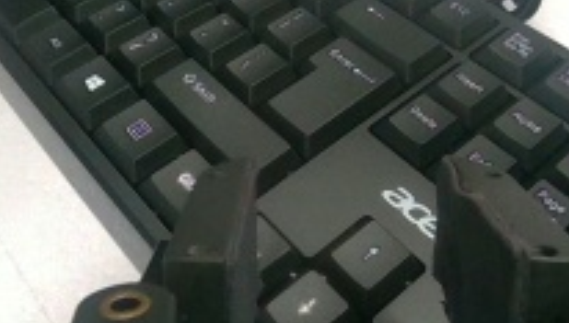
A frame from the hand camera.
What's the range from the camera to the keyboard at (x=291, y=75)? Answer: 6.8 in
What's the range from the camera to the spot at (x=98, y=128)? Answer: 6.5 in
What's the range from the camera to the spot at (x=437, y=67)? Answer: 6.8 in
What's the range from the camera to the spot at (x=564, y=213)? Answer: 5.4 in
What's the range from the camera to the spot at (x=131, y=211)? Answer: 5.9 in
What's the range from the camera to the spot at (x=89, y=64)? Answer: 7.0 in
